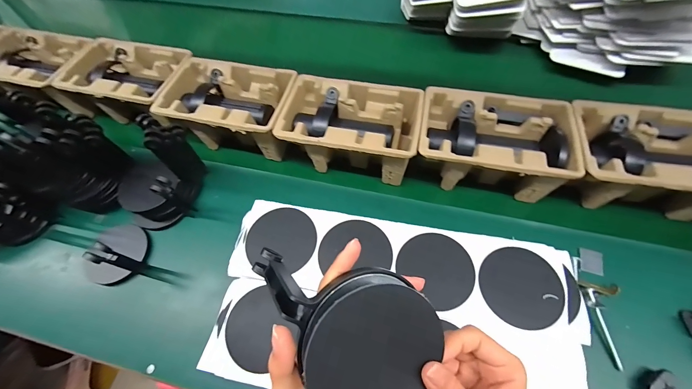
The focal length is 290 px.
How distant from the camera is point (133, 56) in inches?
23.26

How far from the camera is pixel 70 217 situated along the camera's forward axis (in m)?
0.51

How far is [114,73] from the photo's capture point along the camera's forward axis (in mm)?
605

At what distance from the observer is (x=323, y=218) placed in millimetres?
404

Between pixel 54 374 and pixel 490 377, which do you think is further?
pixel 54 374

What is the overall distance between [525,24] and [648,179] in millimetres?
494

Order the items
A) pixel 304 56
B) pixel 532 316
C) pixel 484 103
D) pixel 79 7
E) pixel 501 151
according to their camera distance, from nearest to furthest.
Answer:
pixel 532 316 → pixel 501 151 → pixel 484 103 → pixel 304 56 → pixel 79 7

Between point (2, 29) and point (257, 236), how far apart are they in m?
0.81

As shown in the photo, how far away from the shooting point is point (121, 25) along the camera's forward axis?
1.27 meters

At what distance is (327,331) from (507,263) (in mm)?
281

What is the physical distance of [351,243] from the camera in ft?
0.68

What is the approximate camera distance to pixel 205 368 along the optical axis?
1.125ft

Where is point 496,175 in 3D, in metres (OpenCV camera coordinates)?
(0.254, -0.032, 0.492)

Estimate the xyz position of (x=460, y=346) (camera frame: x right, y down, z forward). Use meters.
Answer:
(0.083, 0.110, 0.210)

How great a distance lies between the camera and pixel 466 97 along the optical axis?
475mm

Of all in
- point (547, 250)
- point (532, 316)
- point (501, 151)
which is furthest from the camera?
point (501, 151)

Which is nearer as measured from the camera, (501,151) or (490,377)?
(490,377)

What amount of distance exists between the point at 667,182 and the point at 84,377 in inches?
60.60

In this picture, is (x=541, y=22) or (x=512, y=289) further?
(x=541, y=22)

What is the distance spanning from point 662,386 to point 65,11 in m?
1.96

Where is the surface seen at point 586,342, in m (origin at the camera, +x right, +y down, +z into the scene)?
(0.265, 0.163, 0.321)

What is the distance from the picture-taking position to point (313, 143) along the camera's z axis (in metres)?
0.45

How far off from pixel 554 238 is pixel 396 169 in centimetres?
28.1
